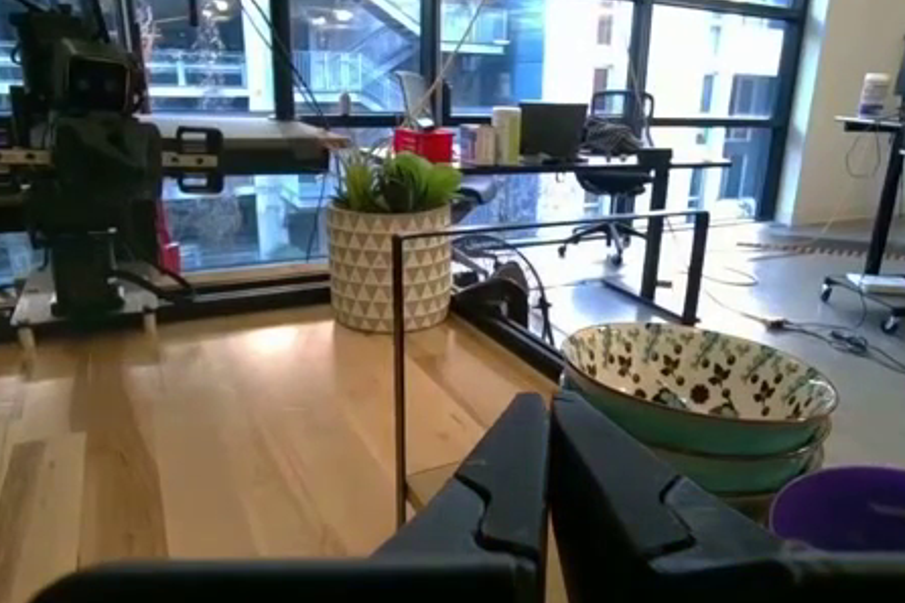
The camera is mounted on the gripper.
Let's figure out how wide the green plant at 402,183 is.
6.2 centimeters
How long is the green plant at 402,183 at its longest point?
12.1 centimeters
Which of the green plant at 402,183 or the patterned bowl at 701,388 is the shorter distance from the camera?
the patterned bowl
